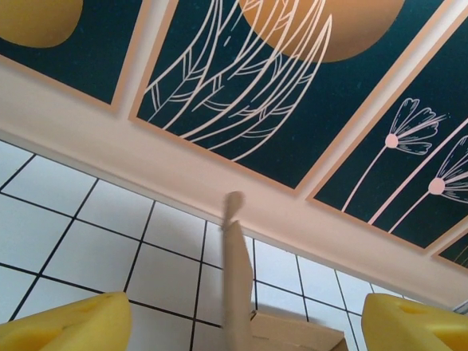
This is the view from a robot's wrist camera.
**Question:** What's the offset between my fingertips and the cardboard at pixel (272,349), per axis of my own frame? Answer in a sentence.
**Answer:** I'd say 4.1cm right, 33.0cm down and 23.7cm forward.

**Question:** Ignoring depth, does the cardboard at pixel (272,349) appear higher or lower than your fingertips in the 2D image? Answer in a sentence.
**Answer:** In the 2D image, the cardboard at pixel (272,349) appears lower than the fingertips.

